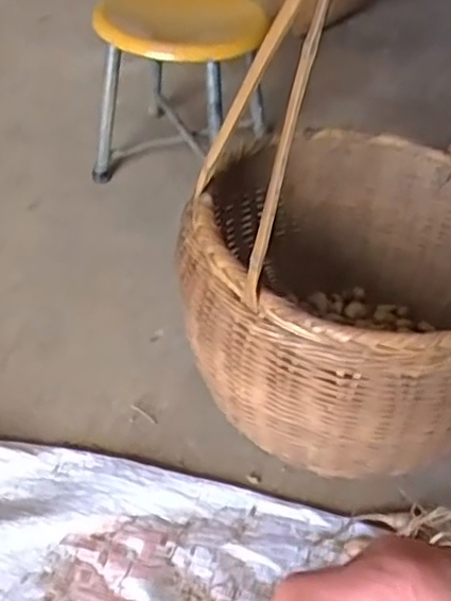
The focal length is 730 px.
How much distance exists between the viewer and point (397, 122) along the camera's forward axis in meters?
1.658

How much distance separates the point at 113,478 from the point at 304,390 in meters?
0.298

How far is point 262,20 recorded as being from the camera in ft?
4.021

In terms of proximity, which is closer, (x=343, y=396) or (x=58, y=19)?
(x=343, y=396)

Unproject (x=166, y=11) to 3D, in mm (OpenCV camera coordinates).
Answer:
(-95, -469, 1200)

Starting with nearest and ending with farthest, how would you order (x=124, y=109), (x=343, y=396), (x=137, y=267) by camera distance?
1. (x=343, y=396)
2. (x=137, y=267)
3. (x=124, y=109)

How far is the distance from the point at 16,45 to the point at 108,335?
3.383ft

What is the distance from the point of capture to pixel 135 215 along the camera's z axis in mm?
1270

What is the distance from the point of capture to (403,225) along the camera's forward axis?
981 millimetres

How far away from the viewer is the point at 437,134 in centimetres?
165.2

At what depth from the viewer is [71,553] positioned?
795 mm

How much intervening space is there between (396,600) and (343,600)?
0.072 feet

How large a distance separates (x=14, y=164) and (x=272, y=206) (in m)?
0.876

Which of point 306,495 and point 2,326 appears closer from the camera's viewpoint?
point 306,495

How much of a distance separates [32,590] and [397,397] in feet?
1.422

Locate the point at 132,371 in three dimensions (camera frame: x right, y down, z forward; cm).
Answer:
(-12.5, 9.5, 98.1)

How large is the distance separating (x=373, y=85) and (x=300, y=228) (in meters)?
0.728

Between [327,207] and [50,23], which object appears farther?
[50,23]

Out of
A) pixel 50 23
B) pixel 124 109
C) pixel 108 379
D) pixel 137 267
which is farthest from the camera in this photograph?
pixel 50 23

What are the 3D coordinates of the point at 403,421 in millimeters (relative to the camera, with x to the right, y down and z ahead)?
(170, 115, 679)

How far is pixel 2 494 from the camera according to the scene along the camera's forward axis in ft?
2.775

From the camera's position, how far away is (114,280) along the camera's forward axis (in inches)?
42.59

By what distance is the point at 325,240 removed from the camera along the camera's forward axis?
1026 millimetres
